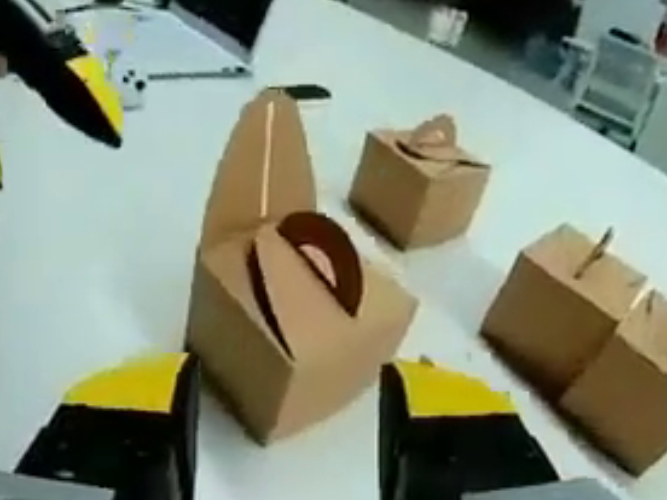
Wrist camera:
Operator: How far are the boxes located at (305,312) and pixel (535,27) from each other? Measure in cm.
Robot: 535.3 centimetres
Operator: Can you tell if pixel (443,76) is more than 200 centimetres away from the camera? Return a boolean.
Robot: false
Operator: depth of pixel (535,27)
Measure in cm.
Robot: 463.1 centimetres
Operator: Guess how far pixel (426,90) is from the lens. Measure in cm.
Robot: 95.7 centimetres
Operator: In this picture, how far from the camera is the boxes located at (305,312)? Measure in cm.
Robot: 26.5 centimetres
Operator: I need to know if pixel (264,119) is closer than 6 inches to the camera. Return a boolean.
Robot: false
